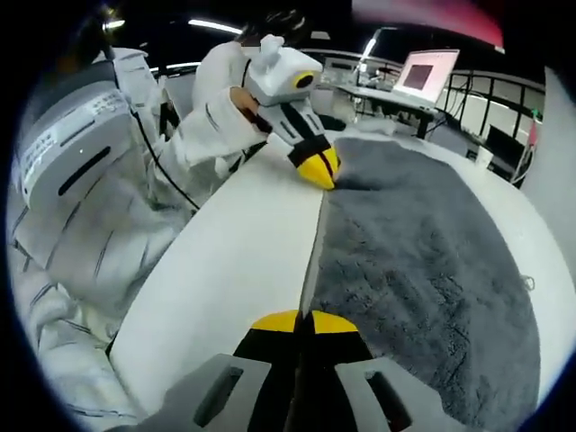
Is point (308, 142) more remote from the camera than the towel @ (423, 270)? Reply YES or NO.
YES
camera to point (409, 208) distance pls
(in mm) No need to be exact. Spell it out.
two hundred twelve millimetres
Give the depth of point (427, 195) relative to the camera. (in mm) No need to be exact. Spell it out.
two hundred thirty-nine millimetres
